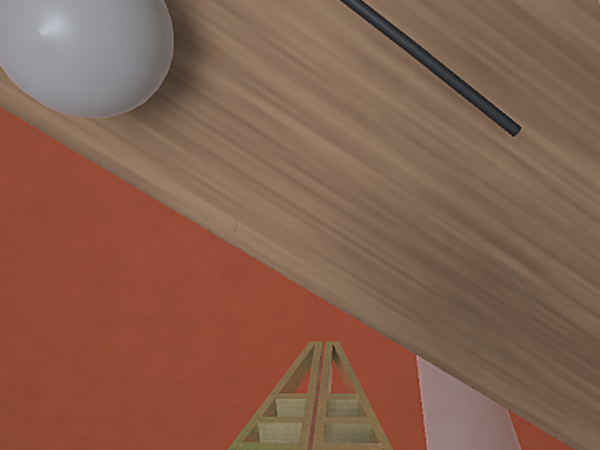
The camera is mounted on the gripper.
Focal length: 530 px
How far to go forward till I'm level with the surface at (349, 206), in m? The surface at (349, 206) is 0.114m ahead.
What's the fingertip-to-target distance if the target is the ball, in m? About 0.116m from the ball.
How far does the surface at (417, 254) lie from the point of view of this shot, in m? It's about 0.236m away.
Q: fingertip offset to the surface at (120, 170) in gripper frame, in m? 0.096m left, 0.008m up and 0.116m forward in the gripper frame.
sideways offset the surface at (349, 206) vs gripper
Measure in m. Looks like 0.003m right.
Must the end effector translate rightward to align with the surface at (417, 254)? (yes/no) Yes.
